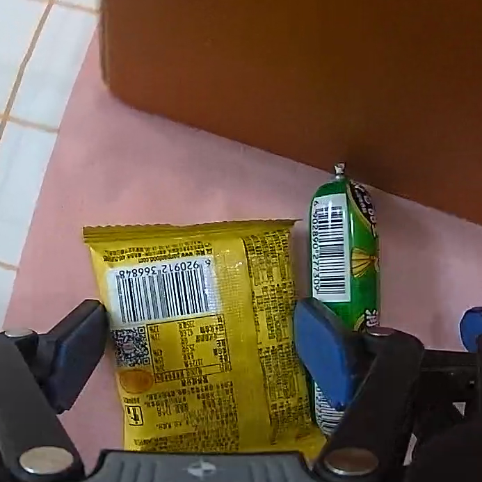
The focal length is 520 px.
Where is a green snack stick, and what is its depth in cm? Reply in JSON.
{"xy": [343, 219], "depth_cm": 16.5}
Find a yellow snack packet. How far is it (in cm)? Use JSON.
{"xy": [200, 300], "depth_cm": 14.4}
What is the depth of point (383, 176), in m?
0.183
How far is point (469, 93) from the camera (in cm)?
11.3
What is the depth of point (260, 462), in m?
0.061
